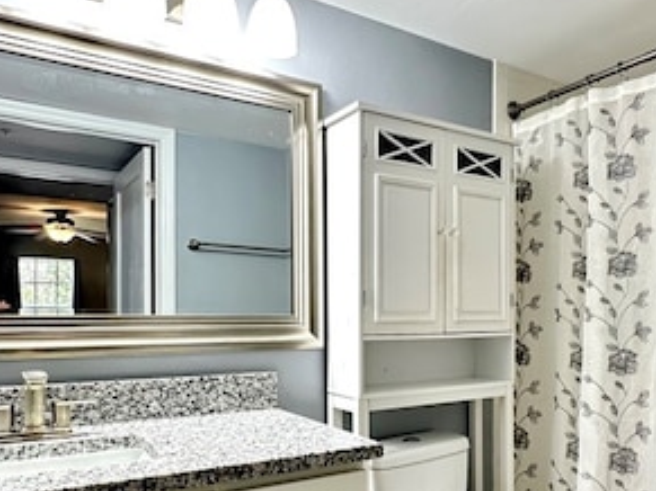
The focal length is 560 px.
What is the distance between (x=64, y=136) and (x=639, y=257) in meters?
1.55

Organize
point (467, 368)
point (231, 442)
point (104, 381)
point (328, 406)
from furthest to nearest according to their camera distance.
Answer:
point (467, 368), point (328, 406), point (104, 381), point (231, 442)

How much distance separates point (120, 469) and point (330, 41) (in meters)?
1.35

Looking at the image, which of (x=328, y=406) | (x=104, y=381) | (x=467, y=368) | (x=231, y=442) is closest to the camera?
(x=231, y=442)

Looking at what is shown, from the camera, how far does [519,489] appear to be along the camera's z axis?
72.9 inches

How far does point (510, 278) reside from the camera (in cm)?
179

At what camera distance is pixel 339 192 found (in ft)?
5.43

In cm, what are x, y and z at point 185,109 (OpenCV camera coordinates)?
(-36, -34, 158)

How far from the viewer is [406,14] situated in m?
1.84

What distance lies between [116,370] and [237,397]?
1.00 feet

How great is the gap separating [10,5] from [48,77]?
0.16 meters

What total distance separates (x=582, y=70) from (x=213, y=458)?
194cm

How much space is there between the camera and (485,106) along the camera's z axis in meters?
2.09

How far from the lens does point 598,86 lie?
5.95 ft

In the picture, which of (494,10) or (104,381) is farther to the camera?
(494,10)

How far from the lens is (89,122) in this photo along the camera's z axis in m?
1.47

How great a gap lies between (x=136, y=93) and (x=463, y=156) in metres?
0.93

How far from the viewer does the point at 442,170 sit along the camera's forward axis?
67.6 inches

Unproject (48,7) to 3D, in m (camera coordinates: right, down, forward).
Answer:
(-0.63, -0.52, 1.46)

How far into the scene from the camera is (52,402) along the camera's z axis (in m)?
1.28

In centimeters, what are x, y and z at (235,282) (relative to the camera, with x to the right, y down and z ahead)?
(-24, 11, 155)

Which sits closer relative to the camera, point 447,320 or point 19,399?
point 19,399
